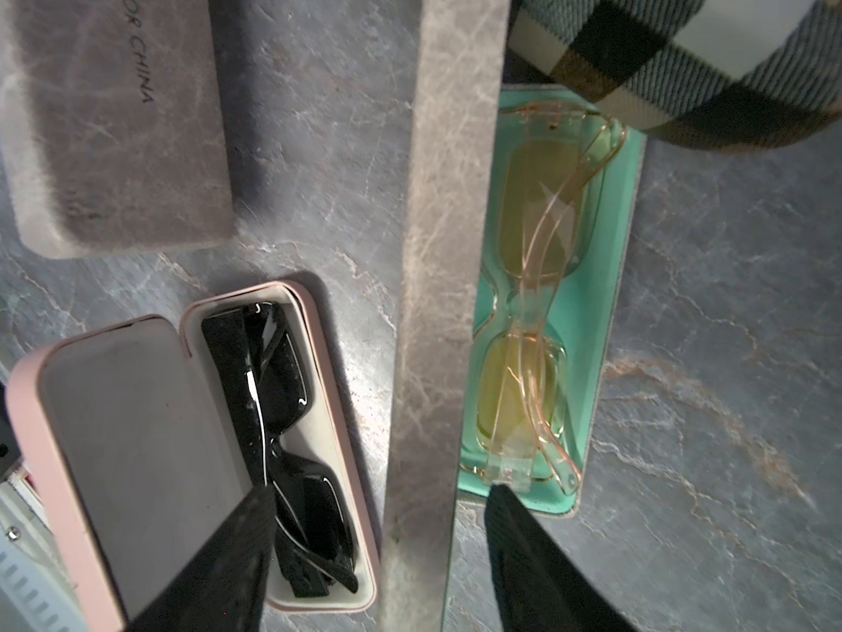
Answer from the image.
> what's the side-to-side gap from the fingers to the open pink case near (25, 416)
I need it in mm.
108 millimetres to the left
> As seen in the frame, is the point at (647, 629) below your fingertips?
yes
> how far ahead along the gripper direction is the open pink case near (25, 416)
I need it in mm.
20 millimetres
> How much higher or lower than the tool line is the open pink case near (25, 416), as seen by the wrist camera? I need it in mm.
11 millimetres up
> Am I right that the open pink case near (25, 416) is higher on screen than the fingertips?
yes
